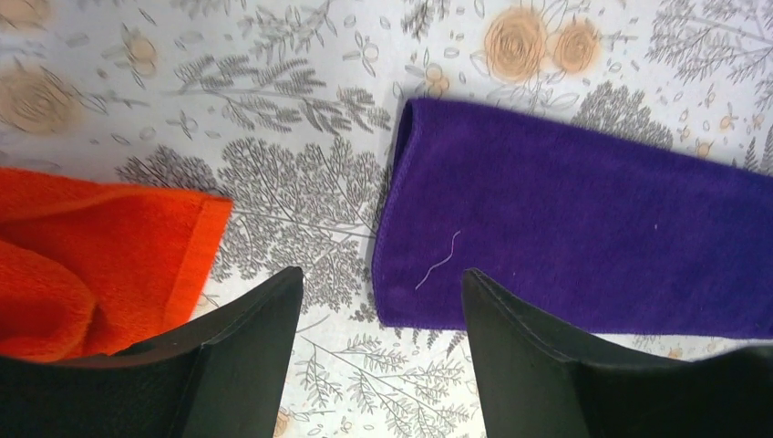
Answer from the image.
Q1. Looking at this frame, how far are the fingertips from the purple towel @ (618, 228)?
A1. about 21.3 cm

